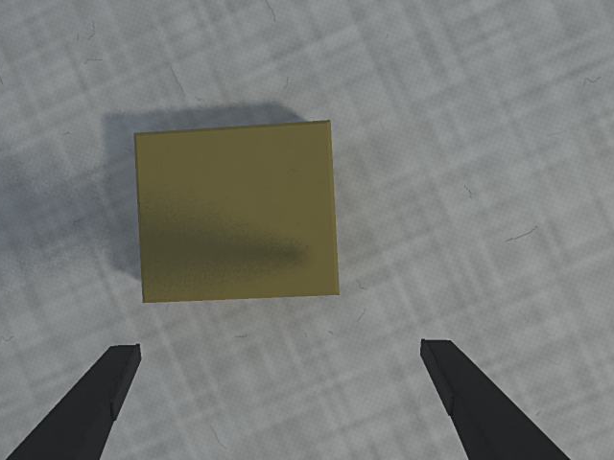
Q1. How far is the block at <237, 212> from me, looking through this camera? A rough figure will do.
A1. Maybe 18 centimeters.

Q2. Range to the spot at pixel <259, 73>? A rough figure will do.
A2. 21 centimeters.

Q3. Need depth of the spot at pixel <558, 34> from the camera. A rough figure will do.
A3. Close to 21 centimeters.

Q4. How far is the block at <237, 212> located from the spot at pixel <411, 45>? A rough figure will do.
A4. Best guess: 9 centimeters.

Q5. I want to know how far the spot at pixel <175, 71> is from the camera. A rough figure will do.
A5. I'd estimate 21 centimeters.

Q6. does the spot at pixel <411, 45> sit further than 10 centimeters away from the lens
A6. yes

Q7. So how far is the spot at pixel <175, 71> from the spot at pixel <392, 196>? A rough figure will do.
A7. Somewhere around 10 centimeters.

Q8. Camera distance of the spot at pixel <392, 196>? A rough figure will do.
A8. It's roughly 21 centimeters from the lens.

